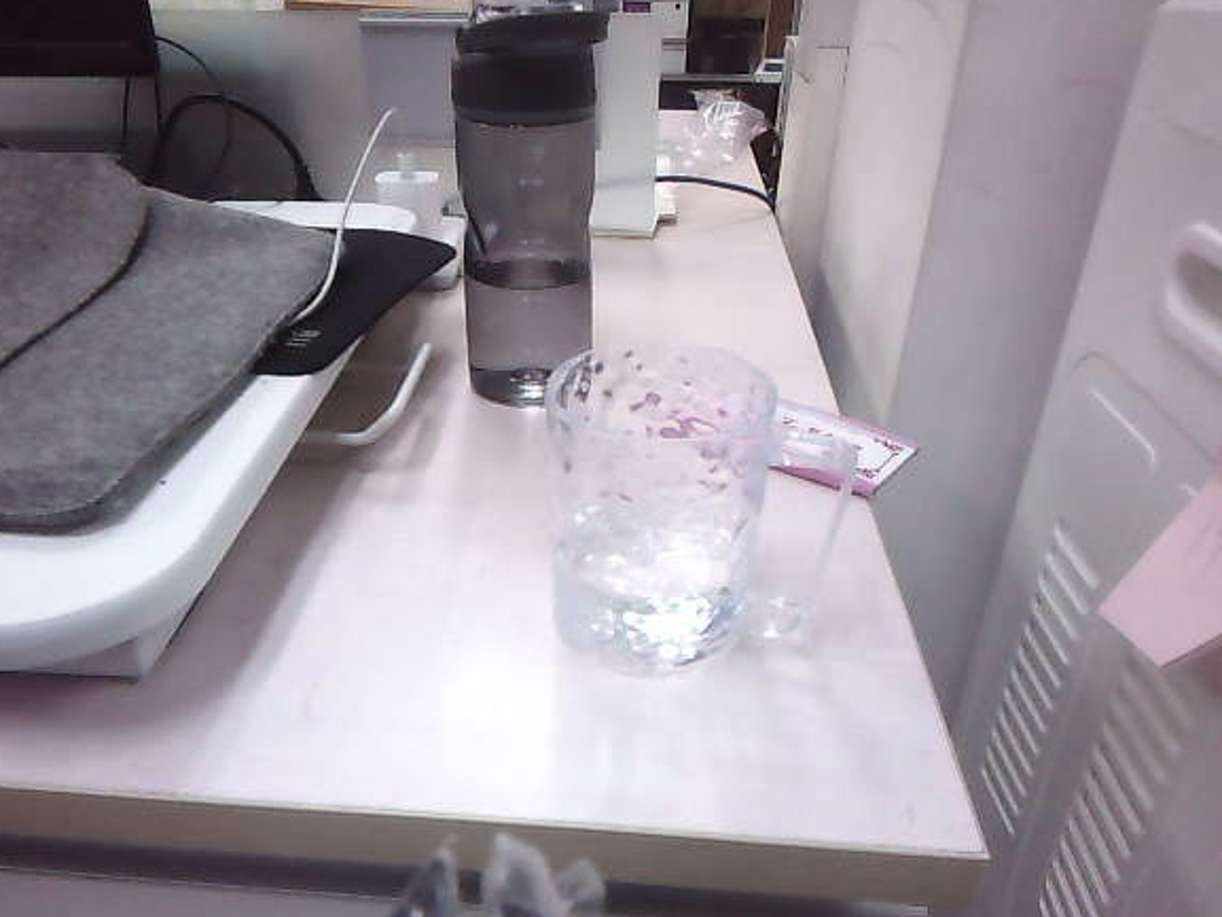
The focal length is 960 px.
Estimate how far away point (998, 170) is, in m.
0.467
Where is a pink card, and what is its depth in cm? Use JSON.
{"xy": [884, 454], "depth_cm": 47.0}
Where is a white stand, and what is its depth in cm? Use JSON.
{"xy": [70, 594], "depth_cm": 29.2}
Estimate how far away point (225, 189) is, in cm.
75.2
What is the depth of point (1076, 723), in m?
0.450
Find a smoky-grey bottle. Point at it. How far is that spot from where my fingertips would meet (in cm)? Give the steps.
Where the fingertips would meet: pixel (468, 883), depth ≈ 9.5 cm
Smoky-grey bottle: pixel (526, 223), depth ≈ 48.0 cm
Ahead = object depth − fingertip depth = 48.0 − 9.5 = 38.5 cm
Right of the fingertips ≈ -0.9 cm
Down from the fingertips ≈ -17.5 cm
Distance = √(ahead² + right² + down²) = √(38.5² + (-0.9)² + (-17.5)²) = 42.3 cm
